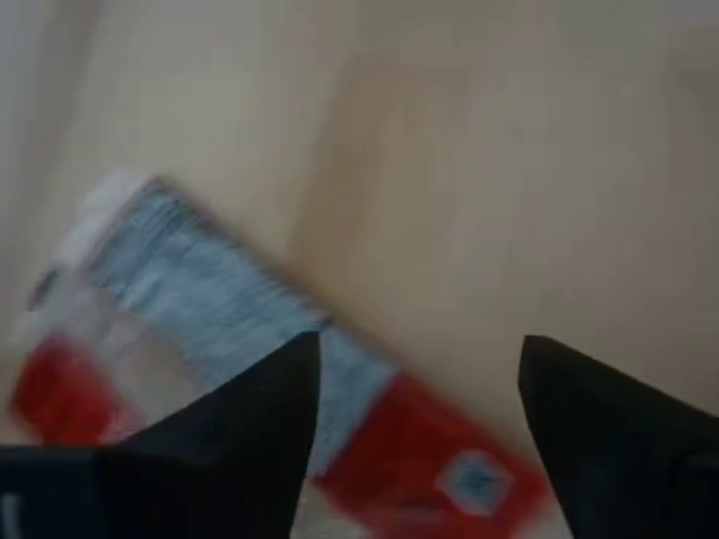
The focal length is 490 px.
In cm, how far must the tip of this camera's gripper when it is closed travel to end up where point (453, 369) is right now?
5.5

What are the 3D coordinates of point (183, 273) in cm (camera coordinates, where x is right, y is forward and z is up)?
(-6.5, 18.1, -0.1)

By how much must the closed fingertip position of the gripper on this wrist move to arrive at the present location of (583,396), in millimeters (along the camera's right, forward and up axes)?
(21, -32, -1)

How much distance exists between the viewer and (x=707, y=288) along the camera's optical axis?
141 mm

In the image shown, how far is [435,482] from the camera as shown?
15.3 cm

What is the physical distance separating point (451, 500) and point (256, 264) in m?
0.10

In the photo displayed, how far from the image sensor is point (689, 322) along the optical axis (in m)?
0.14

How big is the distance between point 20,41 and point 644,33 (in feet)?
0.88

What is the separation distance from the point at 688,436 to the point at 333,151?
14.7cm

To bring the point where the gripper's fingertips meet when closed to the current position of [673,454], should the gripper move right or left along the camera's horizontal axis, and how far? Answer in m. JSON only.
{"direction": "right", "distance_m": 0.023}

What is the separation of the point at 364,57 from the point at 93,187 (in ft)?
0.42

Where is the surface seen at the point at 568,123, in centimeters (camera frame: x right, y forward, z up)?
(7.0, 15.8, 4.9)

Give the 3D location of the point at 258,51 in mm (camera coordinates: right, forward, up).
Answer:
(-40, 196, 87)

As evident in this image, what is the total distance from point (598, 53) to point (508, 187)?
0.05 metres

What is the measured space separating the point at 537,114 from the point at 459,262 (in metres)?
0.06

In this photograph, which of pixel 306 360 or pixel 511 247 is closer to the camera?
pixel 306 360

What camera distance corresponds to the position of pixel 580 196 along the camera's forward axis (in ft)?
0.51

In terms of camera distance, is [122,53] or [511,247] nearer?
[511,247]

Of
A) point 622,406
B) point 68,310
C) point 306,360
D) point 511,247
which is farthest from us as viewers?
point 68,310

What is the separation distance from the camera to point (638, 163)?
0.15 m

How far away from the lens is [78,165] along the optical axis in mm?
215

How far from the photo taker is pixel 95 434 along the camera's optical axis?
182mm

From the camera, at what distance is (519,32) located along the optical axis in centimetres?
16.6

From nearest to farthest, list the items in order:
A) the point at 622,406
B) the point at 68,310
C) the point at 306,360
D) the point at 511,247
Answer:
the point at 622,406 < the point at 306,360 < the point at 511,247 < the point at 68,310

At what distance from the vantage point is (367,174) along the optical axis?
176 millimetres

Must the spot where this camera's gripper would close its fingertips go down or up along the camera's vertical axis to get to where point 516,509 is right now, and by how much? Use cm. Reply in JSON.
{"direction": "down", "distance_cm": 5.4}

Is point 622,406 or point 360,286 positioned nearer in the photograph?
point 622,406
